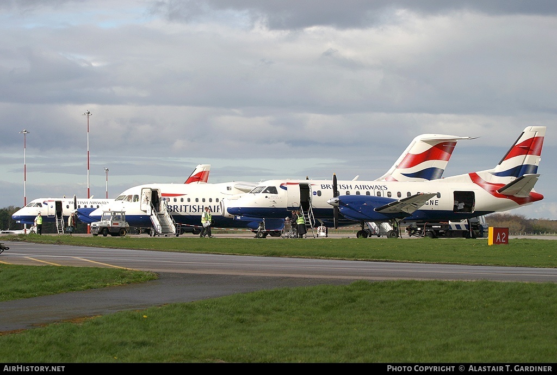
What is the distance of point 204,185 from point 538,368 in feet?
177

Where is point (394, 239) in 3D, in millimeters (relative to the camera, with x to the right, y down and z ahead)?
(7172, 3225, 42094)

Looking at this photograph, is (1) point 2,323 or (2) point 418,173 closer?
(1) point 2,323

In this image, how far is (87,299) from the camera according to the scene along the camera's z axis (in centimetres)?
1502

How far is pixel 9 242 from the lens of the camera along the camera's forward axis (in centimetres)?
4475

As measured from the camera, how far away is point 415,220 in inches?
2078

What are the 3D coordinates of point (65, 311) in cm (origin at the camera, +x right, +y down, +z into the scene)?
(-416, 241, 1328)

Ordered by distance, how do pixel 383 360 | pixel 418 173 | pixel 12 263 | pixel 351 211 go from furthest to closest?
pixel 418 173 > pixel 351 211 > pixel 12 263 > pixel 383 360

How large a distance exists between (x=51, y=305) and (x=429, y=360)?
8.70m

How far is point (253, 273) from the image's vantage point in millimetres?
20516

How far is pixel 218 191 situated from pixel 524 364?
5281 centimetres

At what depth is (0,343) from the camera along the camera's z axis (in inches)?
382

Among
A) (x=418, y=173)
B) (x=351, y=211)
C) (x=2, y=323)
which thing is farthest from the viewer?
(x=418, y=173)

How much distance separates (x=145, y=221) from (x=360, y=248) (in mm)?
29559

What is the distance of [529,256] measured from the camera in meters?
28.5

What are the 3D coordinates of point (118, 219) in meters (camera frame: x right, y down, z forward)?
(-13.41, 2.64, 57.06)

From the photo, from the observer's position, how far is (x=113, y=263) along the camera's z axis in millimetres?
24438

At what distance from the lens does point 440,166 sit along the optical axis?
5822cm

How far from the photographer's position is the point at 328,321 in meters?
11.8

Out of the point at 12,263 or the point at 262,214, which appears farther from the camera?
the point at 262,214

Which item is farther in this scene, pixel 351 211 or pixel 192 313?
pixel 351 211

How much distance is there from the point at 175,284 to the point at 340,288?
4.78 metres

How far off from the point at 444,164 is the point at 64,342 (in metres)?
51.7
